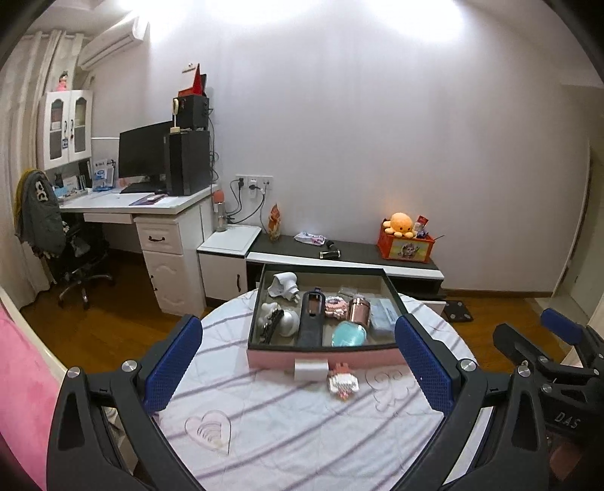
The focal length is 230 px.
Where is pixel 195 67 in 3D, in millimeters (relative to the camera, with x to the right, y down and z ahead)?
(-575, -1036, 930)

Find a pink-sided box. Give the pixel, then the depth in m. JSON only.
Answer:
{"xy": [324, 357], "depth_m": 0.319}

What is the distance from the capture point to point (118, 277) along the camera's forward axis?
61.89 inches

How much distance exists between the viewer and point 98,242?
51.84 inches

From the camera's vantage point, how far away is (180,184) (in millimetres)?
1154

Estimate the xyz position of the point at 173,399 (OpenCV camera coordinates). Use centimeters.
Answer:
(-18.0, 22.0, 25.0)

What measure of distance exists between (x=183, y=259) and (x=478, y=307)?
224.3 centimetres

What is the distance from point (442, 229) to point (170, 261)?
1788 mm

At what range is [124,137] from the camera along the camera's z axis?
1203 millimetres

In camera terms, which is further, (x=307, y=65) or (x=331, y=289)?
(x=307, y=65)

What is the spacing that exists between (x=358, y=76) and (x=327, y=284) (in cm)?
129.5

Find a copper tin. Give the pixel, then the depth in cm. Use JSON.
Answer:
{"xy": [359, 310], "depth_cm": 39.9}

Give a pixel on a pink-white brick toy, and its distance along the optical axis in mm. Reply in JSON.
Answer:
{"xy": [342, 383], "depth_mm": 292}

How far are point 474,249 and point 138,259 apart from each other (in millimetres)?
2973

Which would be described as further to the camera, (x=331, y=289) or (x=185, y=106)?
(x=185, y=106)

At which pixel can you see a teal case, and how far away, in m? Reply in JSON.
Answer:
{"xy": [348, 335], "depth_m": 0.360}

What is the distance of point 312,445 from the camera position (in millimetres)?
218

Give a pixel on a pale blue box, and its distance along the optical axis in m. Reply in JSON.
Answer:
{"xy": [381, 312], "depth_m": 0.419}

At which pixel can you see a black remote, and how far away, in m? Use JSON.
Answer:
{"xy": [311, 317], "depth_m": 0.405}

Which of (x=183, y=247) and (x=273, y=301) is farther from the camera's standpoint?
(x=183, y=247)

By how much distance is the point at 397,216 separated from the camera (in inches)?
50.63

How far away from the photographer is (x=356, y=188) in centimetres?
140.7

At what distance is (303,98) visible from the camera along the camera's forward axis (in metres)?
1.195
